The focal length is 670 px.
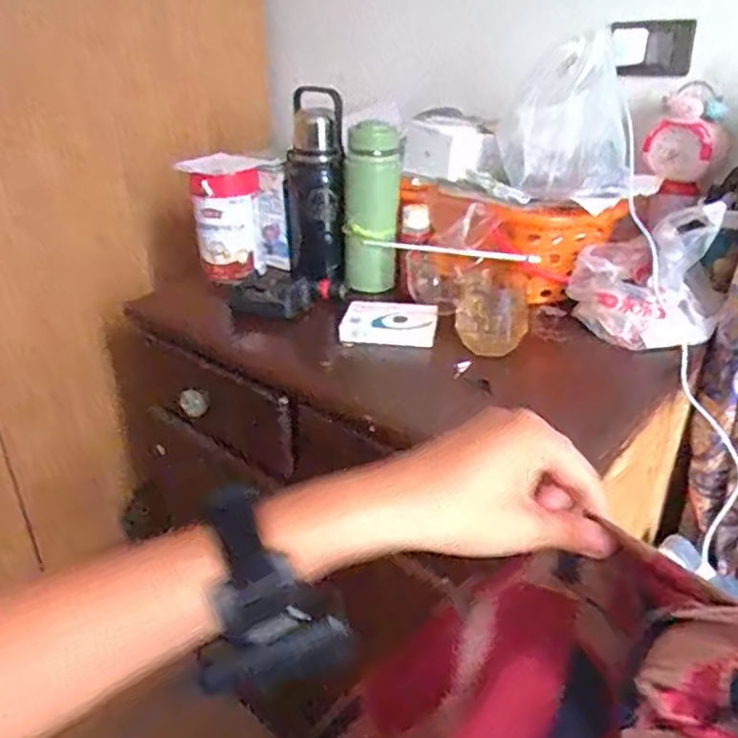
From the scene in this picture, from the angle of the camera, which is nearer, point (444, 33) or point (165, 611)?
point (165, 611)

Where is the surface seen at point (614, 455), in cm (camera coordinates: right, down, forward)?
(24.3, 8.6, 66.6)

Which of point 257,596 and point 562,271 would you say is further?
point 562,271

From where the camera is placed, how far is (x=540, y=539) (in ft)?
1.011

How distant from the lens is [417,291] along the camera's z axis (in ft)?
3.170

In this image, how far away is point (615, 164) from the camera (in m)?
0.860

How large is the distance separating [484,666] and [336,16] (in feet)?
3.856

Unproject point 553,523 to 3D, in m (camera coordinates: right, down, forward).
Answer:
(0.085, 0.071, 0.311)

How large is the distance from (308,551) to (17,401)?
135.5 cm

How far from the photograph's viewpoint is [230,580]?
0.269 metres

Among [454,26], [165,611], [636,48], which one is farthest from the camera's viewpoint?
[454,26]

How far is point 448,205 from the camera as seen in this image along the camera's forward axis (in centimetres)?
103.7

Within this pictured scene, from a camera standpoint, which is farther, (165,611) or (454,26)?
(454,26)

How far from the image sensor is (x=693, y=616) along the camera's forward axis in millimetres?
262

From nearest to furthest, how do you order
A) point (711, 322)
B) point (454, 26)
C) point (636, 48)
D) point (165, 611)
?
1. point (165, 611)
2. point (711, 322)
3. point (636, 48)
4. point (454, 26)

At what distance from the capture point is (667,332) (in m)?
0.825

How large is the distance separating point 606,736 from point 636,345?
620mm

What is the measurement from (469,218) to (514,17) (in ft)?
2.173

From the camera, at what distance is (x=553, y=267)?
0.928 m

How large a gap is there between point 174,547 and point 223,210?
2.614 ft

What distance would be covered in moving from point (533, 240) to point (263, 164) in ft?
1.390

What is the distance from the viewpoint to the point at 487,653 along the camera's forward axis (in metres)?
0.339

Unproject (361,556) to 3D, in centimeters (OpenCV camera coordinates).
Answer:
(-0.3, 8.1, 29.0)
